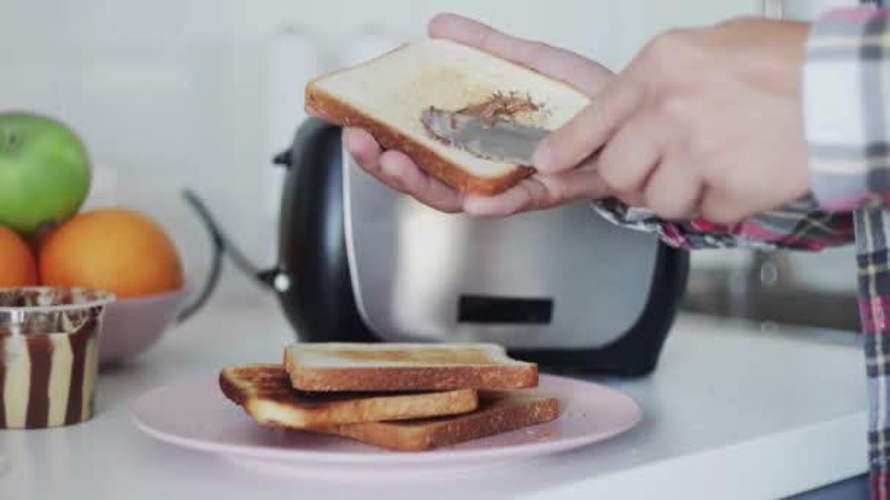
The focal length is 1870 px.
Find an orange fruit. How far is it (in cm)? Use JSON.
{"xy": [111, 253], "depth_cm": 106.3}
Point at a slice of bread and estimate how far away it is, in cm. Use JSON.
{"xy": [438, 86], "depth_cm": 97.8}
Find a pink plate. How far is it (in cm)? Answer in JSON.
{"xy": [353, 458], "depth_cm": 82.6}
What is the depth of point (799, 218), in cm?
94.8
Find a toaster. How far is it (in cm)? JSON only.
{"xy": [463, 271], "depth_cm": 106.5}
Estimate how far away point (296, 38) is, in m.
1.397
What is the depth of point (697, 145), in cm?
79.9
